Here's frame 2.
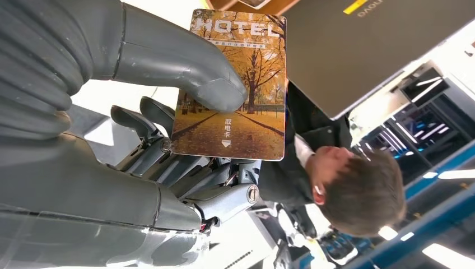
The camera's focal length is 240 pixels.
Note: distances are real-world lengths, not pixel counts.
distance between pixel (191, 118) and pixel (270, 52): 2.2 inches.
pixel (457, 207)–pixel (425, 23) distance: 152.9 inches.
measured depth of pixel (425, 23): 12.0 inches.
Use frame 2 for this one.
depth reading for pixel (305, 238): 69.1 inches.
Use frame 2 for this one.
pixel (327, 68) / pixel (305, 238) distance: 66.2 inches.
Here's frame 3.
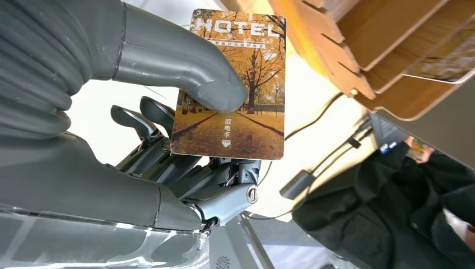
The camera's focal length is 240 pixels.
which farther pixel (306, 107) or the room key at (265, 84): Pixel (306, 107).
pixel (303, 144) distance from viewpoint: 15.9 inches.
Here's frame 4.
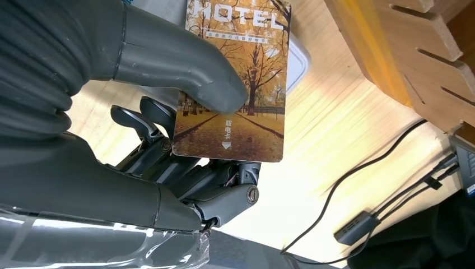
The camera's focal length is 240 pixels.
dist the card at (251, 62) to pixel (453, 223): 21.0 inches.
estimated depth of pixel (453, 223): 17.2 inches.
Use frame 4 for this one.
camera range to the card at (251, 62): 5.1 inches.
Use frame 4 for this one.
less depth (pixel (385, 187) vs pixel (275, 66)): Pixel (275, 66).
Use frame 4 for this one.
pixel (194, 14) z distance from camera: 5.1 inches.
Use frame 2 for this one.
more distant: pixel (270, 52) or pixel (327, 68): Pixel (327, 68).
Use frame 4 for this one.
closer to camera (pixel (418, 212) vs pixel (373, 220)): Pixel (373, 220).
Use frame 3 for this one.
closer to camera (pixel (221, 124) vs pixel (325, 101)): Pixel (221, 124).
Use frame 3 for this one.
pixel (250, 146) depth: 4.8 inches.
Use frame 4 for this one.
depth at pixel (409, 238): 16.9 inches.
